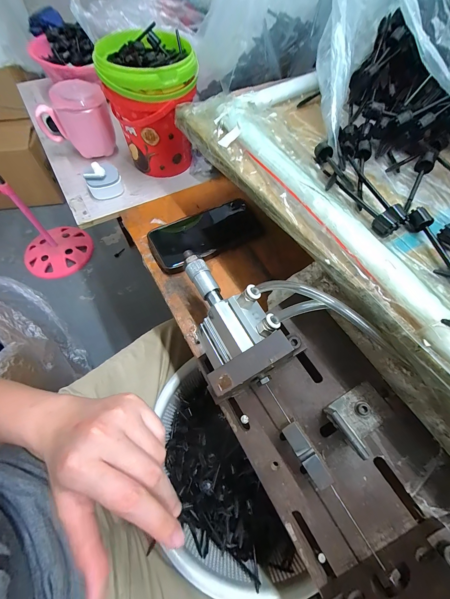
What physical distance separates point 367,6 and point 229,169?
0.20 m

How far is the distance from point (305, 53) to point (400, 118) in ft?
0.64

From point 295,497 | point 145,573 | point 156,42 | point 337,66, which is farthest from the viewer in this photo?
point 156,42

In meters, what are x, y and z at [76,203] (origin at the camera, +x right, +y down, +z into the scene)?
(-0.240, -0.156, 0.409)

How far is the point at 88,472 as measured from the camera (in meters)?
0.16

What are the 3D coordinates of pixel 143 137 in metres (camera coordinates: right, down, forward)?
(-0.123, -0.245, 0.383)

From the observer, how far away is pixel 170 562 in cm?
34.0

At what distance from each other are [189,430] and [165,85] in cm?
51.3

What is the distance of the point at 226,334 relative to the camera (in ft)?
0.75

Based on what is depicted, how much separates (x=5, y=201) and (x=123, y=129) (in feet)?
4.38

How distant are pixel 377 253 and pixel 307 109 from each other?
0.23m

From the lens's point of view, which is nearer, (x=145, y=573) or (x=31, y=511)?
(x=31, y=511)

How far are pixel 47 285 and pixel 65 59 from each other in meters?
0.93

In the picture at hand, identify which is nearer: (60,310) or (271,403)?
(271,403)

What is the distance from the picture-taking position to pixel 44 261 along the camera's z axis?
3.853 feet

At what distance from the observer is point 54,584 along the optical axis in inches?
9.36

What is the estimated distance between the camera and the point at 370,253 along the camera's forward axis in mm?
186

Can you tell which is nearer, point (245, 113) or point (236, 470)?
point (245, 113)

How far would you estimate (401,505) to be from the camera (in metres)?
0.20

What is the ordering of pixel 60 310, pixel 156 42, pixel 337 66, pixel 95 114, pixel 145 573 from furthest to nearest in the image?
pixel 60 310
pixel 95 114
pixel 156 42
pixel 145 573
pixel 337 66

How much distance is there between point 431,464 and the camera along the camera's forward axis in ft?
0.68

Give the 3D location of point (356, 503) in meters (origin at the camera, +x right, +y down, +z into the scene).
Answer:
(0.110, 0.170, 0.210)

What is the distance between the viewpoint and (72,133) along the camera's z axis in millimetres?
428
